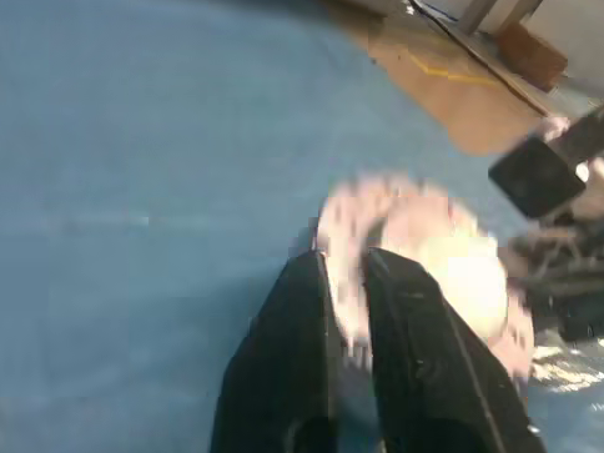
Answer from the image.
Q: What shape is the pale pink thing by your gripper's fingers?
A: Roughly round, with a bumpy edge.
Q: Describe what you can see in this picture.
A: My dark gripper fingers reach toward a blurry, pale pinkish object on a blue surface, with dark mechanical parts at the right and a brown floor area in the background.
Q: Distance of the spot at (471, 286) relative to the surface at (126, 417)? A rough figure will do.
A: 12 centimeters
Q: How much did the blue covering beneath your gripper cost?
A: I can't tell its cost from a photo.
